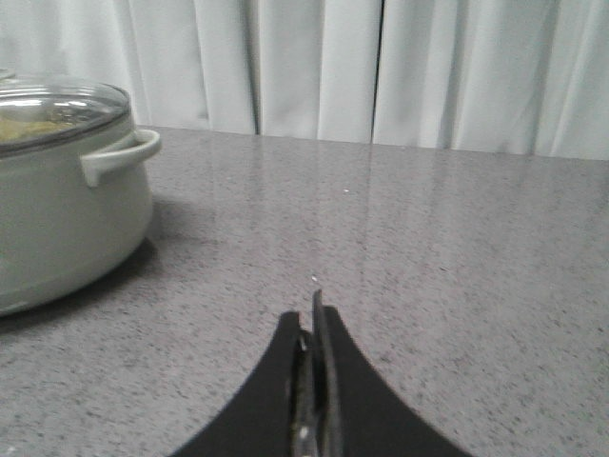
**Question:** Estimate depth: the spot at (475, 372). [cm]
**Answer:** 31.7 cm

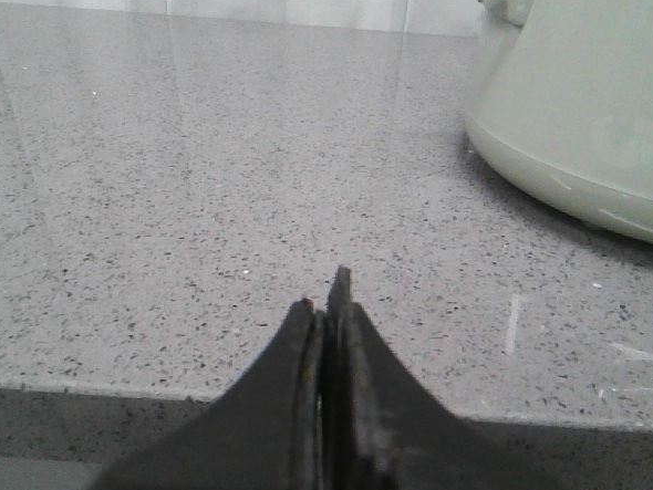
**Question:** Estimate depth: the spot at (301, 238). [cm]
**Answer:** 26.9 cm

